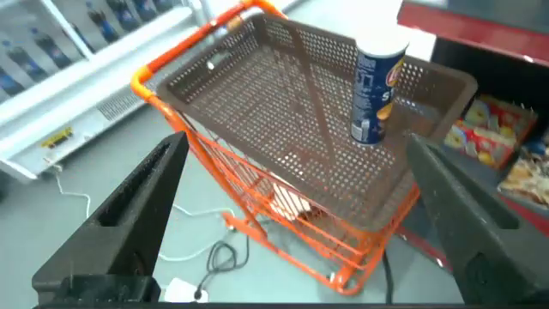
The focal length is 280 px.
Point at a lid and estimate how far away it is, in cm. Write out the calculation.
Position in the image: (382, 39)
Edge pixels: (356, 40), (407, 37)
Size in the image = sqrt((407 - 356)^2 + (40 - 37)^2) = 51 px
Real size ≈ 6.8 cm
Depth = focal length * real size / size in the image = 280 * 6.8 / 51 = 37.3 cm
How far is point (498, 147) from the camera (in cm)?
70.9
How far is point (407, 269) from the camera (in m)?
1.030
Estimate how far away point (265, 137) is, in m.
0.600
